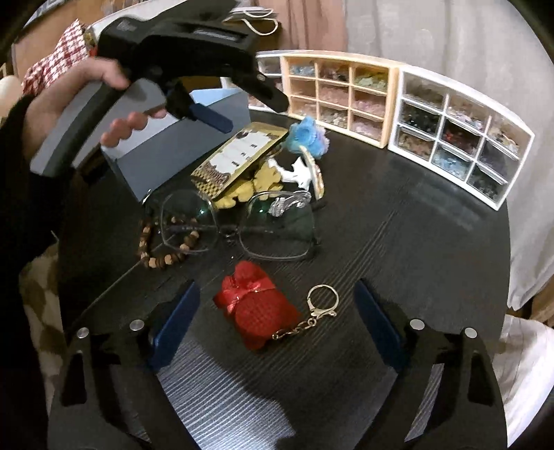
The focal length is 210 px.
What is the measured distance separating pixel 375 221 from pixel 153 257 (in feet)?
0.673

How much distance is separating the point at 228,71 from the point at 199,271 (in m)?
0.156

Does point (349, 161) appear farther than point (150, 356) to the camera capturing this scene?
Yes

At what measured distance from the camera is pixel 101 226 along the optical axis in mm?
215

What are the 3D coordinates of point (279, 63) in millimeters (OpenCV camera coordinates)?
(2, -266, 279)

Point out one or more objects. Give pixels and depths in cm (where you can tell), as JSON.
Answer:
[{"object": "wooden bead bracelet", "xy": [164, 259]}, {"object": "red pouch keychain", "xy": [258, 311], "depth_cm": 10.9}, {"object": "dark round table", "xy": [415, 242], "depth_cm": 15.4}]

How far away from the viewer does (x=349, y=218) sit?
0.588 feet

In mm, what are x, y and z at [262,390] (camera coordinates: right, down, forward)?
(-9, 101, 100)

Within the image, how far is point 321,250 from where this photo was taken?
0.162 m

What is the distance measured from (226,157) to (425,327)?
8.37 inches

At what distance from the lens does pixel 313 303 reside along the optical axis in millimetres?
135

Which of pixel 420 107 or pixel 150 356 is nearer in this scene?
pixel 150 356

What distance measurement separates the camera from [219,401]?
9.5 centimetres

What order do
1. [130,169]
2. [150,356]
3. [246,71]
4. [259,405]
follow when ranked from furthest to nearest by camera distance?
1. [130,169]
2. [246,71]
3. [259,405]
4. [150,356]

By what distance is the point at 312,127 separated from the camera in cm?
20.4

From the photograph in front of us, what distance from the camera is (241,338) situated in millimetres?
124

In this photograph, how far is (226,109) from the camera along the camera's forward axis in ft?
0.859

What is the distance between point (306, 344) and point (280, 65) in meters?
0.377
